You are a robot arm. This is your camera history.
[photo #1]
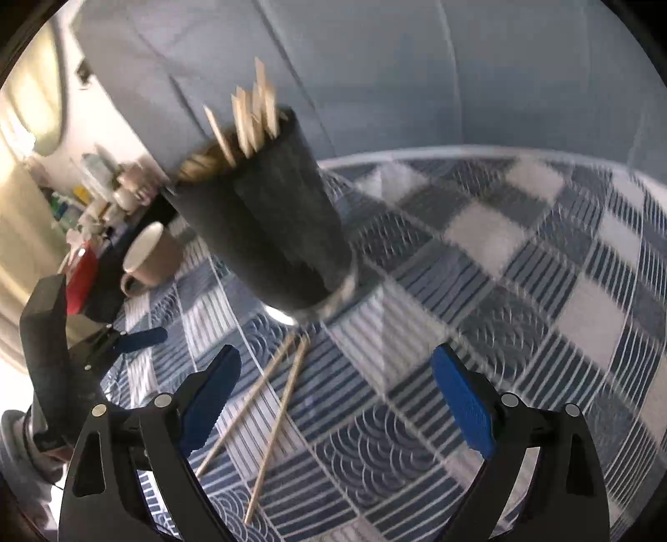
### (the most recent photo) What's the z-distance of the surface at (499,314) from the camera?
183mm

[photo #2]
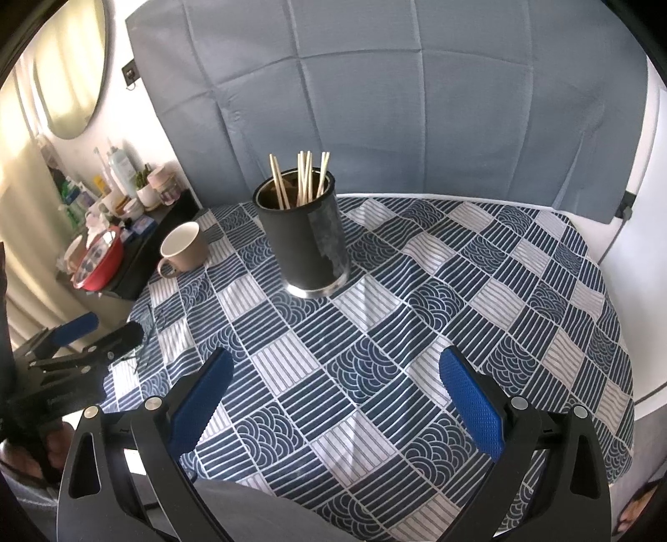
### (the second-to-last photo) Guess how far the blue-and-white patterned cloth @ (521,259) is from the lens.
201mm

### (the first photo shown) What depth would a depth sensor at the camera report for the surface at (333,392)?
195mm

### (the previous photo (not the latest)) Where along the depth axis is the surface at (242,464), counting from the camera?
175mm

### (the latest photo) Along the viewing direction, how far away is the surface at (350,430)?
266mm

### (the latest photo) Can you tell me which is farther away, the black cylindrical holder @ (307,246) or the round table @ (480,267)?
The round table

